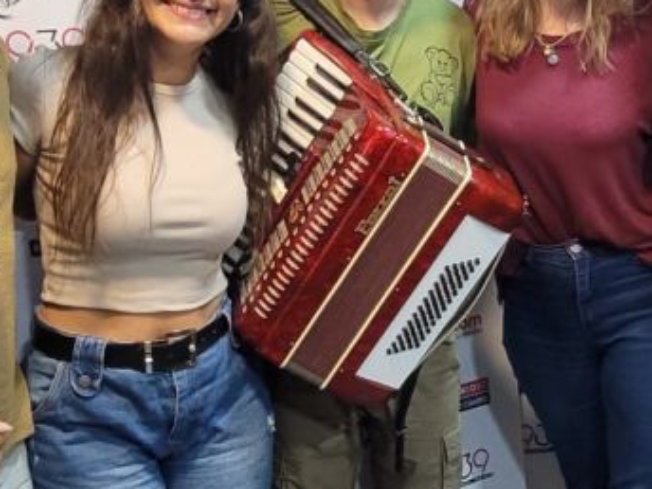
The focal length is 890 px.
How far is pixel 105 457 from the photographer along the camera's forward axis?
4.84 ft

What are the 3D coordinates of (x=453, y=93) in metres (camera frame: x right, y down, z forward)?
(0.26, -0.30, 1.79)

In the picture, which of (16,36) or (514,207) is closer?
(514,207)

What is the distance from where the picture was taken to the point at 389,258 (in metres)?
1.48

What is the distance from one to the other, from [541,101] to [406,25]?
31 cm

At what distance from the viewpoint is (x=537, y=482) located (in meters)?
2.48

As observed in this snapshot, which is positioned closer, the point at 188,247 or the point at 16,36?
the point at 188,247

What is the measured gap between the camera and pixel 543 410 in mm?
1946

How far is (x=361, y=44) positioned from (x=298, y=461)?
2.70ft

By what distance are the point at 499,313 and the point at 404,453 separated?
0.63m

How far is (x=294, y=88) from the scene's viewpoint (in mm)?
1562

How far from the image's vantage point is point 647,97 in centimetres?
166

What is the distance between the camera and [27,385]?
4.93ft

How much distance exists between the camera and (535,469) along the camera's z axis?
248 cm

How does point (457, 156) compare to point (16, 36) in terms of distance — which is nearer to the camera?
point (457, 156)

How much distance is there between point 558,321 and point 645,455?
0.32 m

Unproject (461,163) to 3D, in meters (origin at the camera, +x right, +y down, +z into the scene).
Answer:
(0.23, -0.13, 1.48)

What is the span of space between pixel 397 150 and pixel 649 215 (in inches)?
23.7

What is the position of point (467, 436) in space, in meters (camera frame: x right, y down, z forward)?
(0.37, 0.51, 2.31)

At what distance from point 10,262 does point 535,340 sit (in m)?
1.07

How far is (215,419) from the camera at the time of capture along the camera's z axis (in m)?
1.56
